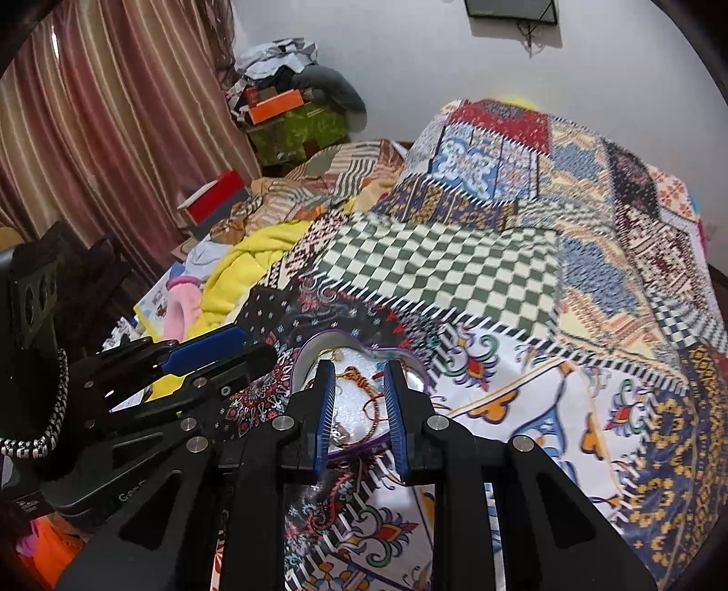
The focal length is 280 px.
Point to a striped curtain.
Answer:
(114, 137)

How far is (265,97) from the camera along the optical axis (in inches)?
44.36

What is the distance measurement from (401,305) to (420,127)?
1.46 m

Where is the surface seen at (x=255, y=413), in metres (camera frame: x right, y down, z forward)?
(-0.086, 0.098, 0.219)

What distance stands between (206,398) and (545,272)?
10.69 inches

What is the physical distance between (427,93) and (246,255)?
131.3cm

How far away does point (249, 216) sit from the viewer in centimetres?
79.9

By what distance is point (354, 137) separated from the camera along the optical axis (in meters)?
1.60

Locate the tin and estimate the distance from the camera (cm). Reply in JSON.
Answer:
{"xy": [314, 347], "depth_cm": 21.7}

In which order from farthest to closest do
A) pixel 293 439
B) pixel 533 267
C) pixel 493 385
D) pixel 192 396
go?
pixel 533 267, pixel 493 385, pixel 192 396, pixel 293 439

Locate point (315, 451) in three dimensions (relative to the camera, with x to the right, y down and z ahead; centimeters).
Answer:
(-1.1, 4.2, 7.0)

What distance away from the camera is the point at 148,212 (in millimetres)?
1209

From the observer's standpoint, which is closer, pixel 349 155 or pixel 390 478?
pixel 390 478

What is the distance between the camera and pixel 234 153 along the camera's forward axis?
4.735 feet

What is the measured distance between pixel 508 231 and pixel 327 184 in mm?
718

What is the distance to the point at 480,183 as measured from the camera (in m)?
0.44

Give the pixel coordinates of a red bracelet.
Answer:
(371, 405)

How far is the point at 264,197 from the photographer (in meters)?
0.85

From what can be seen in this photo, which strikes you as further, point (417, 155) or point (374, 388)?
point (417, 155)

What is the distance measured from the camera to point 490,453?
6.3cm
